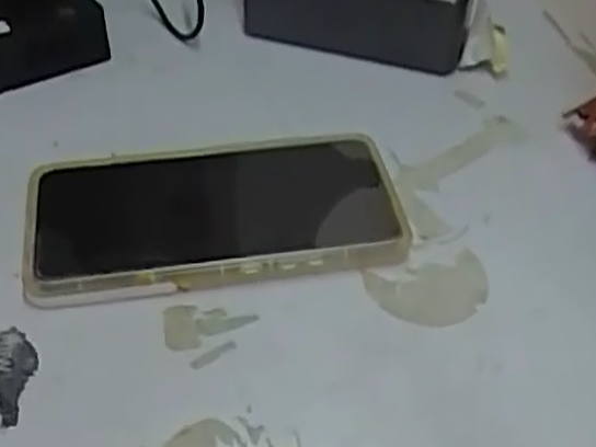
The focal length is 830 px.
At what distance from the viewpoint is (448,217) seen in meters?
0.394

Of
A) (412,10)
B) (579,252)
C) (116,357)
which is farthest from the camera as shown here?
(412,10)

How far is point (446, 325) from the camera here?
0.347 m

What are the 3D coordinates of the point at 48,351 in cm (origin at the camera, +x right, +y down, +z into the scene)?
(-10.1, 5.2, 33.7)

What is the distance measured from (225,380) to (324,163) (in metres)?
0.130

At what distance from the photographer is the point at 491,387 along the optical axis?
0.329 metres

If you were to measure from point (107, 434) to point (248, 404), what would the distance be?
0.171 feet

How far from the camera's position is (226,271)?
35.3 cm

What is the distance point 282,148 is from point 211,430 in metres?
0.156

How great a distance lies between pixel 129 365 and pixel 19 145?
17.3 cm

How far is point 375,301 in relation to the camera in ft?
1.162

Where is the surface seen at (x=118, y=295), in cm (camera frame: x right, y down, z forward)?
(-7.5, 3.0, 34.6)

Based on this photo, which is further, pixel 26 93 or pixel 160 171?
pixel 26 93

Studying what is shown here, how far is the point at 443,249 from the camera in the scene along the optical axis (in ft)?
1.240

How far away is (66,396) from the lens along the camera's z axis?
32.0 cm

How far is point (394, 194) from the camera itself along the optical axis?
0.404 metres

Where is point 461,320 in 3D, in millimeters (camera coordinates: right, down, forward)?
(69, 41, 348)

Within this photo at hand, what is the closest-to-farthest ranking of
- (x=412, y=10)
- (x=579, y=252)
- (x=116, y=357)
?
(x=116, y=357) < (x=579, y=252) < (x=412, y=10)

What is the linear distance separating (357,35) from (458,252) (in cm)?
16.7

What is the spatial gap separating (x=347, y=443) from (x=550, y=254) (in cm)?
13.8

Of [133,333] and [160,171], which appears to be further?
[160,171]

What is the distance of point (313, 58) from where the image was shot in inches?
19.66

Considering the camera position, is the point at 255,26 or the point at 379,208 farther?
the point at 255,26
